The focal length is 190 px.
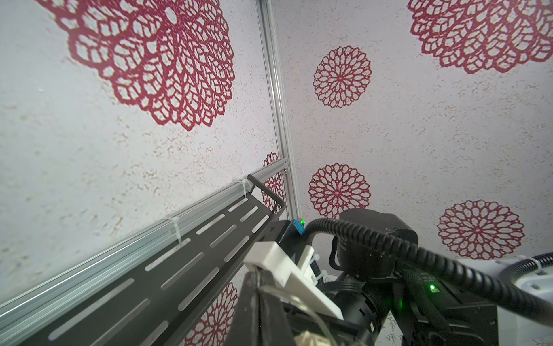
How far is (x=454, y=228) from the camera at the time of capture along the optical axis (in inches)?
22.73

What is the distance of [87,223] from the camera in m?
0.225

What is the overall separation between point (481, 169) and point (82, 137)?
85.9 cm

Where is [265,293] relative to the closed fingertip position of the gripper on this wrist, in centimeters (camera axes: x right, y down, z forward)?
(0.1, -0.9, -2.5)

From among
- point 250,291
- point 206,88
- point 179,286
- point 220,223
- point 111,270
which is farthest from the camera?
point 206,88

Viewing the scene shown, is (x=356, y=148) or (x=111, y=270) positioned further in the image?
(x=356, y=148)

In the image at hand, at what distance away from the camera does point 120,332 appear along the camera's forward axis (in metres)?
0.194

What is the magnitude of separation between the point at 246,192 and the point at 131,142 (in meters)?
0.260

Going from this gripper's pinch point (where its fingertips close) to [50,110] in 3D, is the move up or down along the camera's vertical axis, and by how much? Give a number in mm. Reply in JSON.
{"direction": "up", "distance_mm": 110}

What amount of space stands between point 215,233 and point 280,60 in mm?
610

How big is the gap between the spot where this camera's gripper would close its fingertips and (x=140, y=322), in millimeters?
200

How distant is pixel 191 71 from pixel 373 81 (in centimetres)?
53.2

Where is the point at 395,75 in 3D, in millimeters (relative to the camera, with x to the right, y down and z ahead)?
(391, -263, 567)

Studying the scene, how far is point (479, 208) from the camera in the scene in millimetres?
541

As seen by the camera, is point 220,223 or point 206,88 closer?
point 220,223

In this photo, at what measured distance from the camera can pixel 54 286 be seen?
0.610 ft

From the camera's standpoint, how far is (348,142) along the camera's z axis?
657mm

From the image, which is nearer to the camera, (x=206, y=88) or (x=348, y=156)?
(x=206, y=88)

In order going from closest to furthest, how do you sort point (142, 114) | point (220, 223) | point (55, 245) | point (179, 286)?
1. point (55, 245)
2. point (179, 286)
3. point (142, 114)
4. point (220, 223)

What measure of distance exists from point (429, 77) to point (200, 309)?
734mm

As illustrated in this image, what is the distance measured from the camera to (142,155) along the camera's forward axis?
285 millimetres

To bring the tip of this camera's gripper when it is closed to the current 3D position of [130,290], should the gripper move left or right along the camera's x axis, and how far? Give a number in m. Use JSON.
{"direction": "left", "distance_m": 0.155}

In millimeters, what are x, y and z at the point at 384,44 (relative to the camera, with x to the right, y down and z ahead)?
(354, -347, 562)

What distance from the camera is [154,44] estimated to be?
30.6cm

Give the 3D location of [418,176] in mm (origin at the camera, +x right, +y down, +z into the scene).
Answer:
(476, 16, 589)

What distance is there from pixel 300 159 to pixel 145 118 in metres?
0.555

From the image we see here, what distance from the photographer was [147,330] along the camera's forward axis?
204mm
